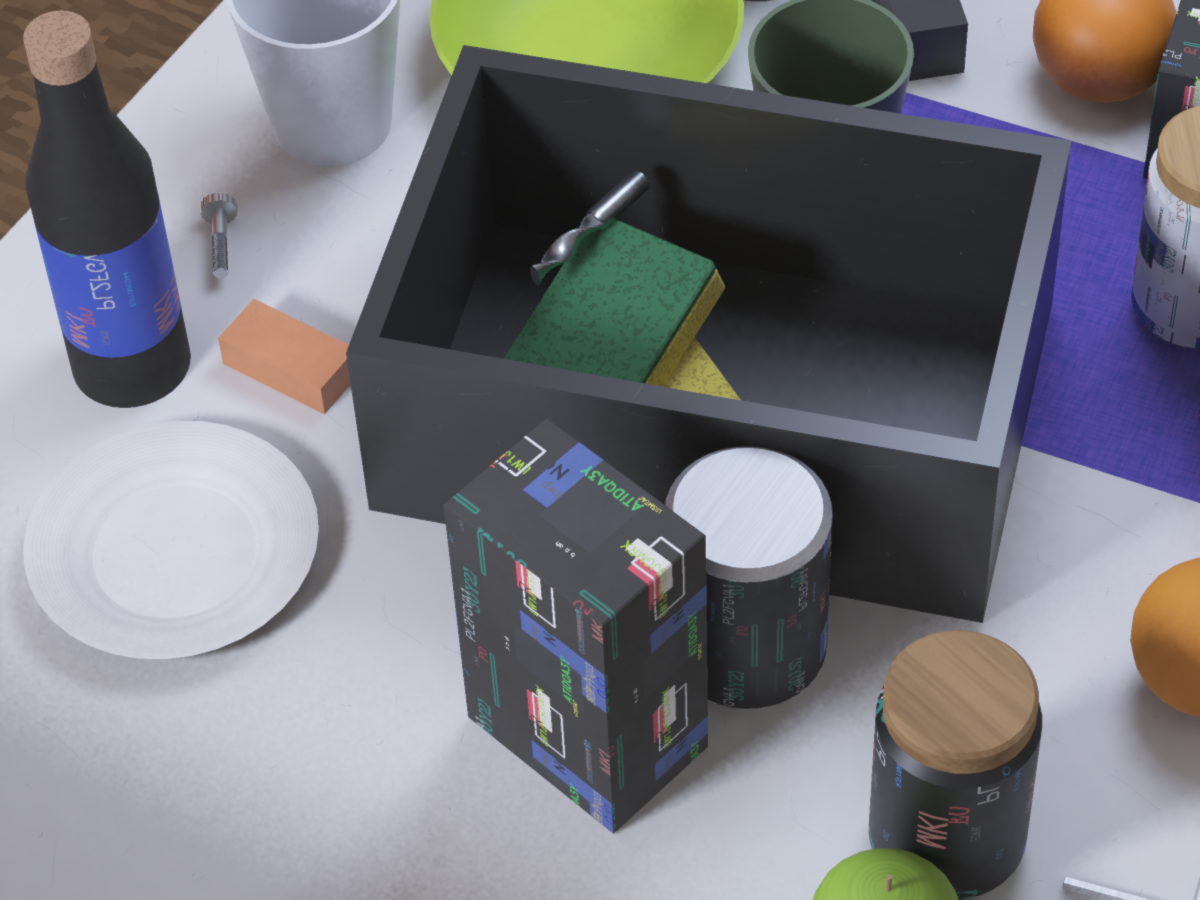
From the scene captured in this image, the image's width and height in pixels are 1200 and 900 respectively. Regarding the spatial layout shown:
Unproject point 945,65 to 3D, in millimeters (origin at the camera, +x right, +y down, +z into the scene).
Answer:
(184, -204, 1753)

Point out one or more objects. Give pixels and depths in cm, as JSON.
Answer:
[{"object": "plate", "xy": [170, 539], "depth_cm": 158.3}]

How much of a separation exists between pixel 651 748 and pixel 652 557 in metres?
0.124

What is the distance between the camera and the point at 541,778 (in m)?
1.499

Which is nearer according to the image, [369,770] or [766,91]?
[369,770]

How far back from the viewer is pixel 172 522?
158.9cm

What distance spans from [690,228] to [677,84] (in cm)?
9.5

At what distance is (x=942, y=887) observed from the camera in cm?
139.7

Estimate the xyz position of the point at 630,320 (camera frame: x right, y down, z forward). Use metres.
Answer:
(0.015, -0.062, 1.581)

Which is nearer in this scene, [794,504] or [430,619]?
[794,504]

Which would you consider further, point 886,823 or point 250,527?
point 250,527

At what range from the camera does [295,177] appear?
68.10 inches

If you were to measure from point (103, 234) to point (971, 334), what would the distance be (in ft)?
1.420

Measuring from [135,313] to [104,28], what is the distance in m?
1.442

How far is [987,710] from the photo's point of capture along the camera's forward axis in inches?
54.04

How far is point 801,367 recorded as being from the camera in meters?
1.636

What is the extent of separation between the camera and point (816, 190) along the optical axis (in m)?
1.619

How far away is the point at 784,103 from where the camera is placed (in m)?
1.586
